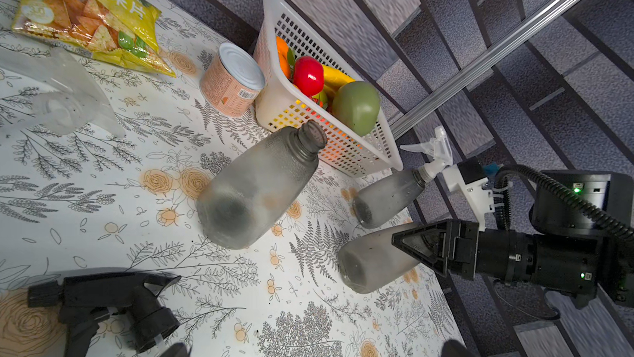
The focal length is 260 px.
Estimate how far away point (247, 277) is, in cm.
29.3
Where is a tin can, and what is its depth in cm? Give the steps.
Location: (232, 81)
Endpoints: (212, 105), (250, 56)
Size in pixels = sqrt((250 - 212)^2 + (105 - 56)^2) = 62 px
True size: about 9.2 cm
Distance = focal length * true size / size in pixels = 260 * 9.2 / 62 = 38.6 cm
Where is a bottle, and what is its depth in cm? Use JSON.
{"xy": [255, 189], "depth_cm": 23.5}
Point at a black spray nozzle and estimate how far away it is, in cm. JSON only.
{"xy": [87, 294], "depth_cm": 18.0}
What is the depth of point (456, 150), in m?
0.780
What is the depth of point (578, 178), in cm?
24.9
